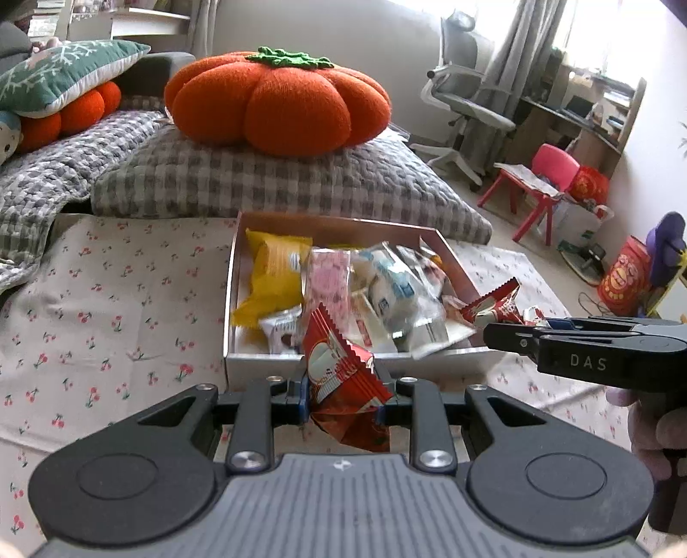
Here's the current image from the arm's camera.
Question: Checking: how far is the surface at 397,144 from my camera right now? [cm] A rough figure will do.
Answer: About 63 cm.

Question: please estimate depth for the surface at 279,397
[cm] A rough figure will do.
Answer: About 10 cm.

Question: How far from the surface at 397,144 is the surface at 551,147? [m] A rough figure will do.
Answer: About 1.33 m.

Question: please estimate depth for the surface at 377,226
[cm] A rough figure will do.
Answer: About 39 cm.

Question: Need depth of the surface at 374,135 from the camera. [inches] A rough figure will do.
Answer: About 18 in.

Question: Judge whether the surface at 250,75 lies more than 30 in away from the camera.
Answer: Nope.

